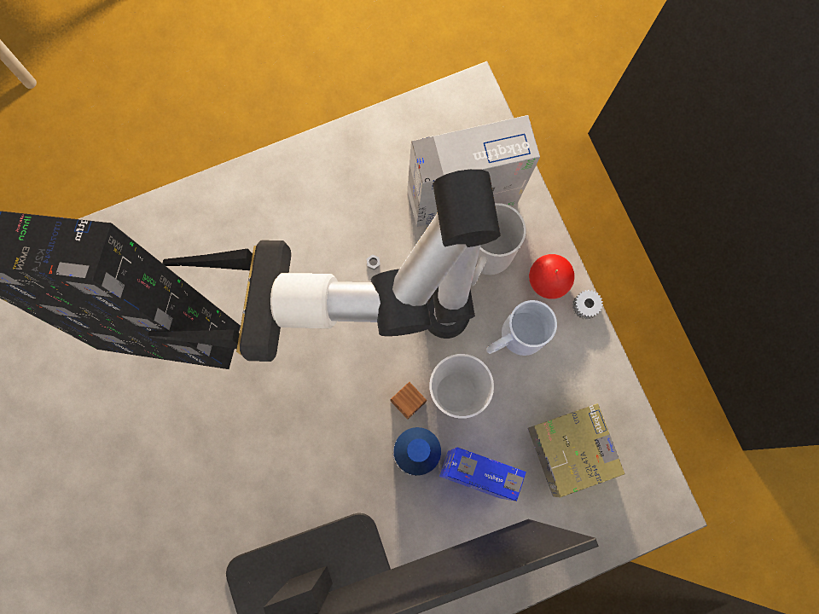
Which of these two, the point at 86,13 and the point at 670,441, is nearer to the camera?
the point at 670,441

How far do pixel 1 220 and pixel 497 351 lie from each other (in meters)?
0.722

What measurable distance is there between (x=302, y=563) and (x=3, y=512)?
1.406ft

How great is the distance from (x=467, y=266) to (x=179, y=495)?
1.964 ft

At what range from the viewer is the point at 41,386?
4.173 feet

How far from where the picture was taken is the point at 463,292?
1.056 m

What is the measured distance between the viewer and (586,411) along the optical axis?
123.0 cm

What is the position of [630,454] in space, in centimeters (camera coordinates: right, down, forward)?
(32.2, 21.6, 127.7)

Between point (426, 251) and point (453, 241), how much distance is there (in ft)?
0.115

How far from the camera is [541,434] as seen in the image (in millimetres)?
1222

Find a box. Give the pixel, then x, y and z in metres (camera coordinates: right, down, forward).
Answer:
(483,474), at (0.093, 0.211, 1.103)

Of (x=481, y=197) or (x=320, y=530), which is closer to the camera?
(x=481, y=197)

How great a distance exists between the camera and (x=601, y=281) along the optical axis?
199.2 centimetres

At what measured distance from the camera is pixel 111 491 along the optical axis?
124.6cm

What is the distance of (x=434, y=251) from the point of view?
0.790 meters

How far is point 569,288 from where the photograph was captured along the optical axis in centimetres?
127.9

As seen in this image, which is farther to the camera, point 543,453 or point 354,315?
point 543,453

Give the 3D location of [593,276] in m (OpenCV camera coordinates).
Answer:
(0.419, -0.069, 1.994)
